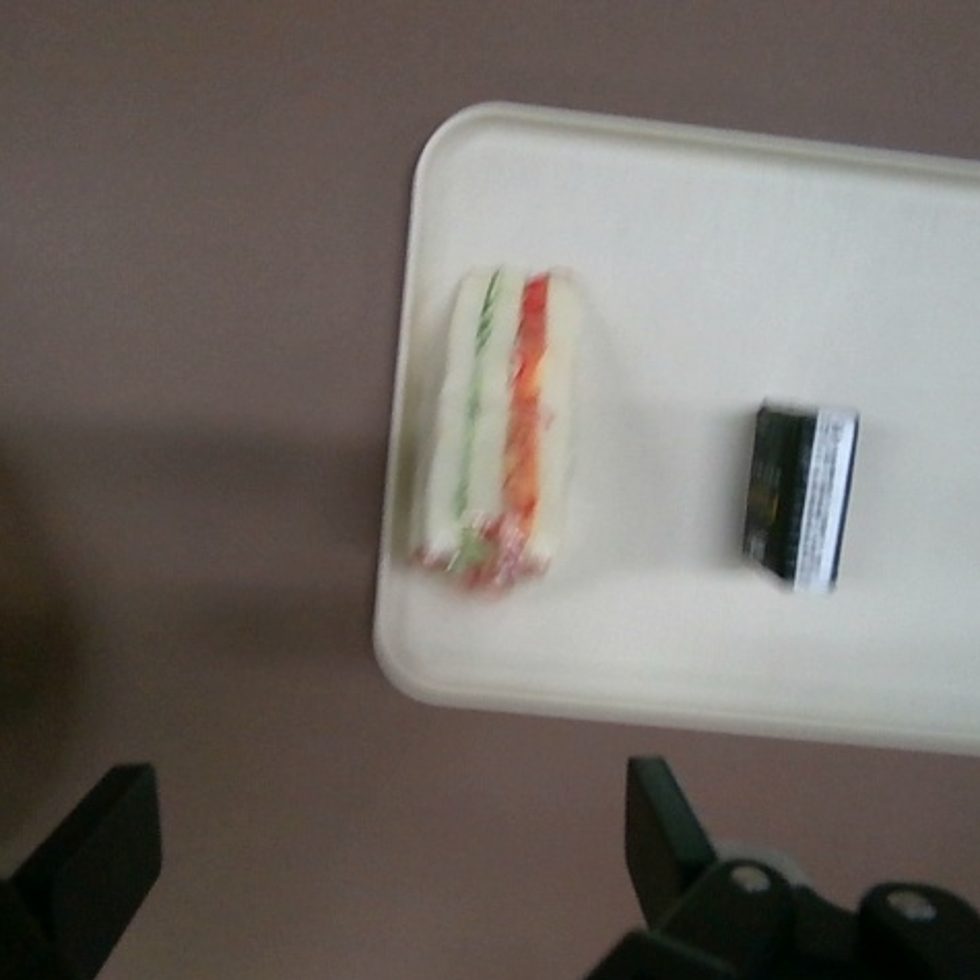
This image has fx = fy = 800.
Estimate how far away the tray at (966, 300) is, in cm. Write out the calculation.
True size ≈ 27.7 cm
Edges: (755, 731), (809, 144)
Size in pixels = √((809 - 755)² + (731 - 144)²) = 589 px
Distance from the camera = focal length · true size / size in pixels = 800 · 27.7 / 589 = 37.6 cm
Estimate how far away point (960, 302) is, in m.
0.363
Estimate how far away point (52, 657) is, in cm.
39.1
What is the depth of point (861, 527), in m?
0.382
